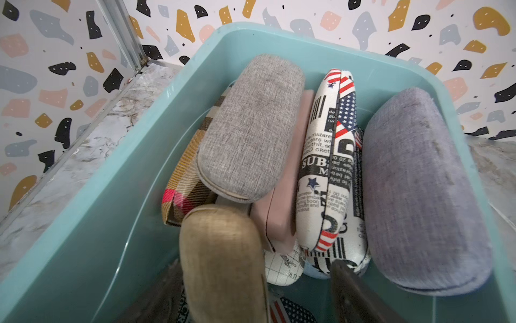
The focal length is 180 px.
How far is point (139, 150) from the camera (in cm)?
11.6
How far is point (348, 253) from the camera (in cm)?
14.1
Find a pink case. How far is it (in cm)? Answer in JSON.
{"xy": [281, 201], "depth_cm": 13.7}
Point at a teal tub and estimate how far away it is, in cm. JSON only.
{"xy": [112, 224], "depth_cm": 10.9}
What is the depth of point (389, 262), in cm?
11.5
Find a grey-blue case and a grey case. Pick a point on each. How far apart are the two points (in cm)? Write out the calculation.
Grey-blue case: pixel (419, 189), depth ≈ 11.1 cm
Grey case: pixel (251, 125), depth ≈ 12.8 cm
Offset in the image plane ≈ 11.1 cm
Depth offset = 12.8 − 11.1 = 1.7 cm
Distance = √(offset in the image plane² + depth offset²) = √(11.1² + 1.7²) = 11.2 cm
